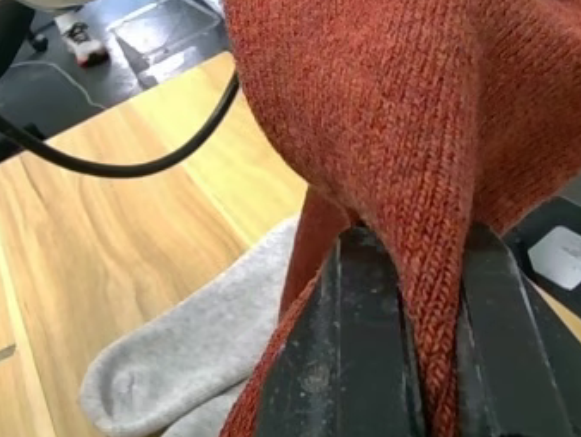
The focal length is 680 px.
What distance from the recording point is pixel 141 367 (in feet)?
1.244

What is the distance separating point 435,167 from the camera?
0.075m

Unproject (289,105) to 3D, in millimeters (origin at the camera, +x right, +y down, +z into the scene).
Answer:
(0, -16, 96)

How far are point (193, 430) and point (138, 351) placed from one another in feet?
0.229

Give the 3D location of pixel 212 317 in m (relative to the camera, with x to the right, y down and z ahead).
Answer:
(-0.043, 0.055, 0.393)

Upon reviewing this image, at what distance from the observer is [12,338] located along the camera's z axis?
444mm

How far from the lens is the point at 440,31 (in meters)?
0.084

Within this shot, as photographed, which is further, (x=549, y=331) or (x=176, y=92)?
(x=176, y=92)

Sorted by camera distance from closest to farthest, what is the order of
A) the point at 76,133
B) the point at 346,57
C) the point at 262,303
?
1. the point at 346,57
2. the point at 262,303
3. the point at 76,133

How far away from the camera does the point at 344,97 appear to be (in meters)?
0.086

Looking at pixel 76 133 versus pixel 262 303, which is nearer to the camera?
pixel 262 303

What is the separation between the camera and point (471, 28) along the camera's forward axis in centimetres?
8.7

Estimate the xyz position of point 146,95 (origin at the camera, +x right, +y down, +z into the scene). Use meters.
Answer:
(-0.135, -0.116, 0.641)

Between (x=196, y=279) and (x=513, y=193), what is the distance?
1.119 feet

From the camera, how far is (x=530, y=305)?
2.65 inches

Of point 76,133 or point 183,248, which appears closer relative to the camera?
point 183,248

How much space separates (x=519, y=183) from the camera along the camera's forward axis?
0.105 m

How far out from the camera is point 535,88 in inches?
3.77

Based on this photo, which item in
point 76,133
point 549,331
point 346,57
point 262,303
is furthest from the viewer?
point 76,133

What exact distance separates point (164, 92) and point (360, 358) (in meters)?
0.598

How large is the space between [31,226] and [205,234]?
0.510 feet

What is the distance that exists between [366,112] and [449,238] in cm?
2.0

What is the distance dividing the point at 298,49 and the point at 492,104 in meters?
0.029
